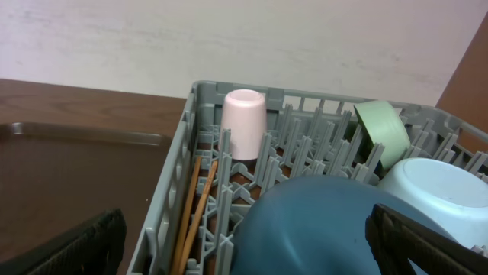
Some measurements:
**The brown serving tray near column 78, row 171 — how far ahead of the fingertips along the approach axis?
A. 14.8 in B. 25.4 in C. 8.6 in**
C.

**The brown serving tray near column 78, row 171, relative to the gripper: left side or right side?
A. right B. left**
B.

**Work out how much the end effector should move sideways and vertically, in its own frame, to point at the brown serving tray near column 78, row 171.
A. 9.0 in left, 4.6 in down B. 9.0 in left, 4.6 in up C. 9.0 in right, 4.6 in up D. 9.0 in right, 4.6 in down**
A.

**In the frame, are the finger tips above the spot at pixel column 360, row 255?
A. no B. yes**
B.

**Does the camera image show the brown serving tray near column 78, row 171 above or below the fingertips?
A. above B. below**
A.

